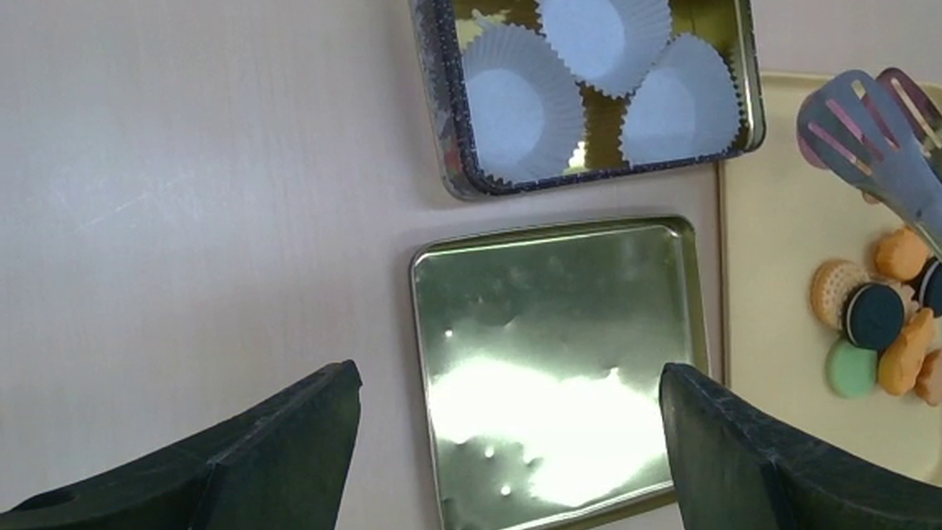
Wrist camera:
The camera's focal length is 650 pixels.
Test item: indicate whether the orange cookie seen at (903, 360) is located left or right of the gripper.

right

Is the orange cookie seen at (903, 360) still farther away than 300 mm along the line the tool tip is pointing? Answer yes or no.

no

